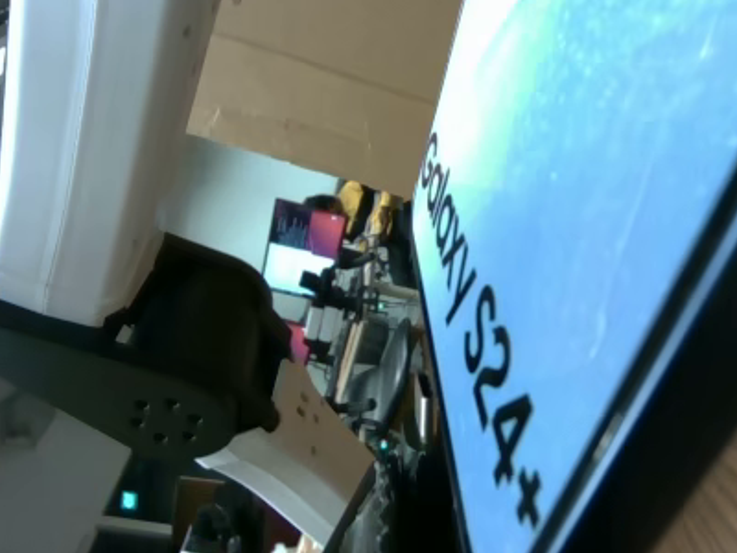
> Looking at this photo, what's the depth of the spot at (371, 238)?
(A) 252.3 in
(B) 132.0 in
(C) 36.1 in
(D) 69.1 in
(B) 132.0 in
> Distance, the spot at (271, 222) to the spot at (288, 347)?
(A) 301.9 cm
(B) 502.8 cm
(A) 301.9 cm
